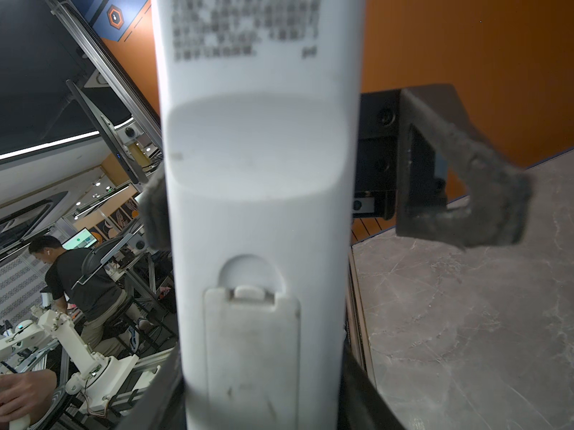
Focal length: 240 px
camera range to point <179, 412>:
7 cm
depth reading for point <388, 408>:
7 cm
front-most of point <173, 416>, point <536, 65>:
point <173, 416>
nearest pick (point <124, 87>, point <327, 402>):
point <327, 402>
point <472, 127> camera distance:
7 cm
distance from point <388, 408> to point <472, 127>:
8 cm
